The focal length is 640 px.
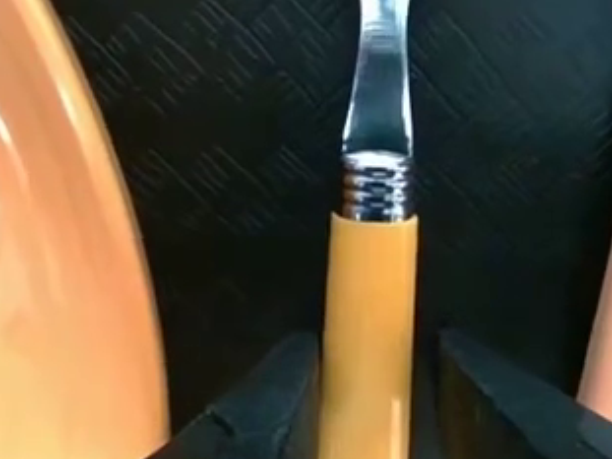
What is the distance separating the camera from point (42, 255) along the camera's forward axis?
11.3 cm

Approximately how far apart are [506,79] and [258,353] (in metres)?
0.065

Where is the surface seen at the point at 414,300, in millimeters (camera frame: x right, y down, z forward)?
(18, 12, 106)

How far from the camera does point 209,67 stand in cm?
10.6

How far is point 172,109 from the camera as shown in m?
0.109

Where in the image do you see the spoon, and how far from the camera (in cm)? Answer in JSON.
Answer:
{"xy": [372, 146], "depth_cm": 10.1}

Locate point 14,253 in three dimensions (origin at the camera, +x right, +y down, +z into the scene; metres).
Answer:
(-0.052, 0.004, 0.114)

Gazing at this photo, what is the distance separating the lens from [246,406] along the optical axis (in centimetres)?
7.4

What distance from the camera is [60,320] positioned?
0.375 feet

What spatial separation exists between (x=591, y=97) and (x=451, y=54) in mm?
23

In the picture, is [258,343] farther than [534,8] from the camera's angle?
Yes

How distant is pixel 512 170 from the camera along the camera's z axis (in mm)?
103

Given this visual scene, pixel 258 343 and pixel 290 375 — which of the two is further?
pixel 258 343

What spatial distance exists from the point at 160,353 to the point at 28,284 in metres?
0.027

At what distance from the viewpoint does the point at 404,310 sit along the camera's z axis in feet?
0.339

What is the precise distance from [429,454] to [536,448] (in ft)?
0.189

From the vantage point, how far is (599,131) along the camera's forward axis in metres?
0.099
